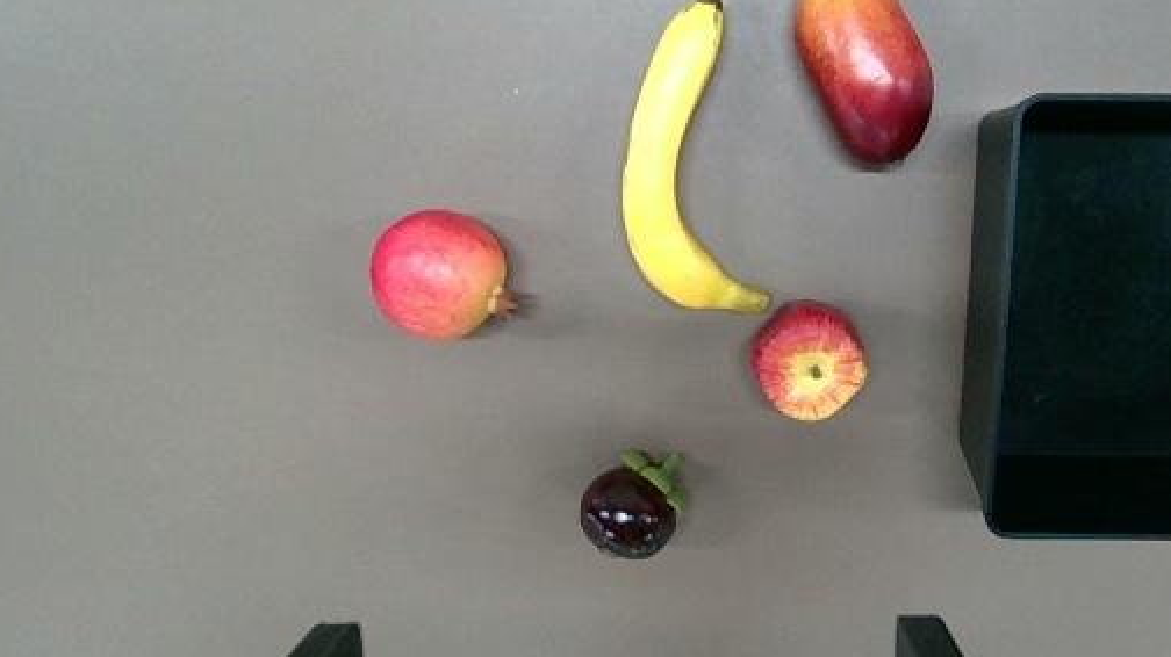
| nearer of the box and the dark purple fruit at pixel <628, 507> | The box. |
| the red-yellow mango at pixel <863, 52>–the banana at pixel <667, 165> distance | 0.127 m. |
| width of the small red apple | 0.066 m. |
